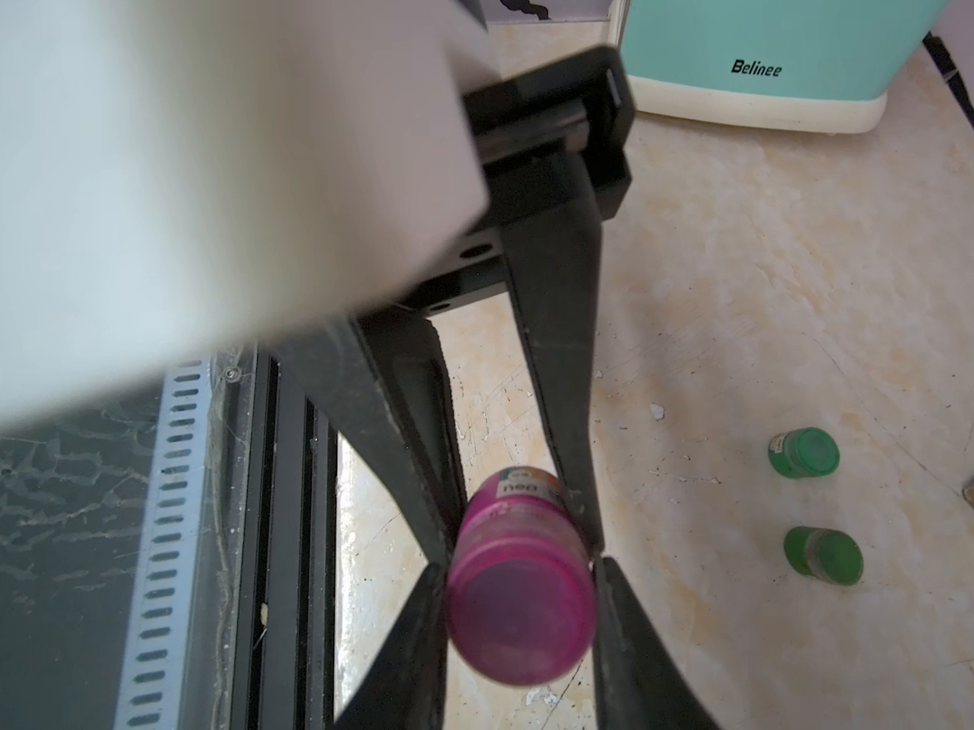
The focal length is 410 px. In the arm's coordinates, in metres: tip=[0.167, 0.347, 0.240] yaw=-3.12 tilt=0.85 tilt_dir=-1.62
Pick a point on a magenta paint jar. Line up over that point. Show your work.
Magenta paint jar: pixel (522, 609)
Where the gripper would land: (516, 585)
Gap right in the picture ~ 0.001 m
Gap up in the picture ~ -0.003 m
Picture right, in the arm's axes = (cos(yaw), sin(yaw)) = (cos(-3.12), sin(-3.12)) = (-1.000, -0.022)
Picture up, in the arm's axes = (-sin(yaw), cos(yaw)) = (0.022, -1.000)
Move = gap right * picture right + gap up * picture up = 0.001 * (-1.000, -0.022) + (-0.003) * (0.022, -1.000) = (-0.001, 0.003) m
Goal = tip + move = (0.167, 0.347) + (-0.001, 0.003) = (0.166, 0.350) m
Distance to move = sqrt((-0.001)**2 + 0.003**2) = 0.003 m
Lined up already (within 0.02 m)? 0.003 < 0.02, so yes
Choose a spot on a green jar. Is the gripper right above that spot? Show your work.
Green jar: pixel (802, 452)
Where the gripper would land: (516, 585)
Gap right in the picture ~ 0.226 m
Gap up in the picture ~ 0.062 m
Picture right, in the arm's axes = (cos(yaw), sin(yaw)) = (cos(-3.12), sin(-3.12)) = (-1.000, -0.022)
Picture up, in the arm's axes = (-sin(yaw), cos(yaw)) = (0.022, -1.000)
Move = gap right * picture right + gap up * picture up = 0.226 * (-1.000, -0.022) + 0.062 * (0.022, -1.000) = (-0.225, -0.067) m
Goal = tip + move = (0.167, 0.347) + (-0.225, -0.067) = (-0.058, 0.280) m
Distance to move = sqrt((-0.225)**2 + (-0.067)**2) = 0.235 m
Lined up (within 0.02 m)? 0.235 >= 0.02, so no
